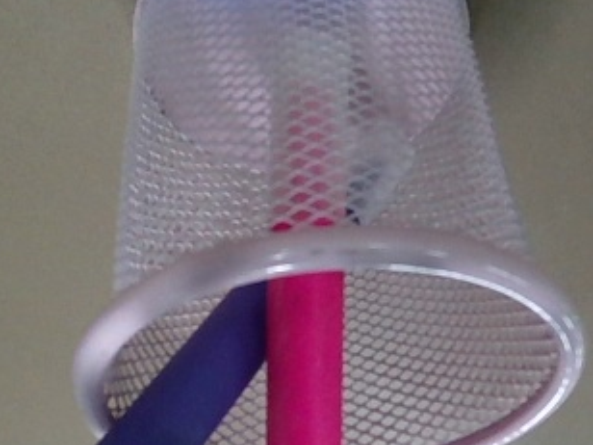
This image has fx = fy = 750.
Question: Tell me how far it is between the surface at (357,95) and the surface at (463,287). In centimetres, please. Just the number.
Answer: 5.9

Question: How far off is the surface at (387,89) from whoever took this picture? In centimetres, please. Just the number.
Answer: 13.2

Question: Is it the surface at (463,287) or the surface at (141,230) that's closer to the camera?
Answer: surface at (141,230)

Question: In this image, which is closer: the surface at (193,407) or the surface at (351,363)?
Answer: surface at (193,407)

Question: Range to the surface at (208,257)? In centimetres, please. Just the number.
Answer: 11.4

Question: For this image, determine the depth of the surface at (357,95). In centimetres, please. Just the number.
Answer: 12.9

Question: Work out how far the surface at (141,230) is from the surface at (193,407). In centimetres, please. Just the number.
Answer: 3.4

